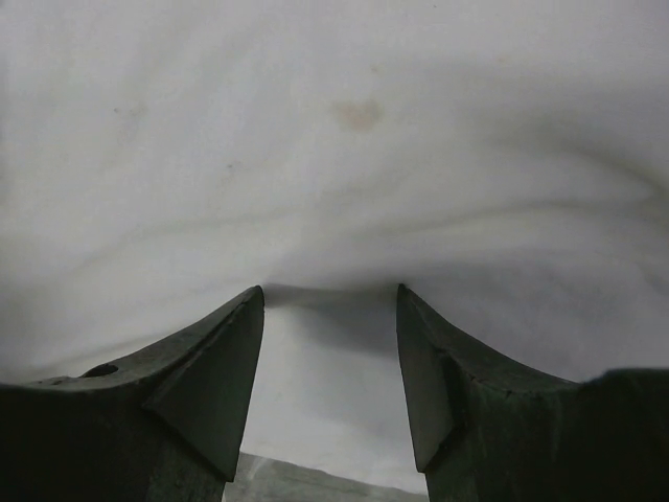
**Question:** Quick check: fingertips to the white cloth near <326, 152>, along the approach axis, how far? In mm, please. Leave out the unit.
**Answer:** 35

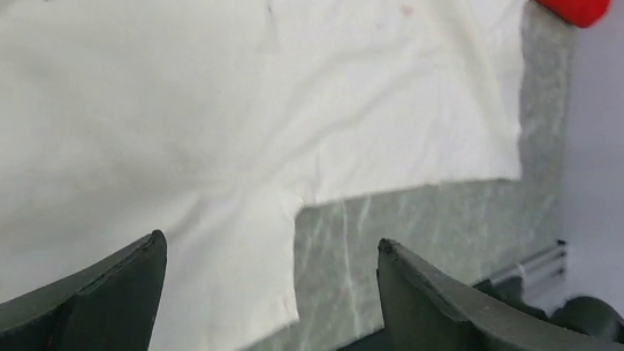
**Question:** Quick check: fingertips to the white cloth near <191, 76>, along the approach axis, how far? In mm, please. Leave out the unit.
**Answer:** 145

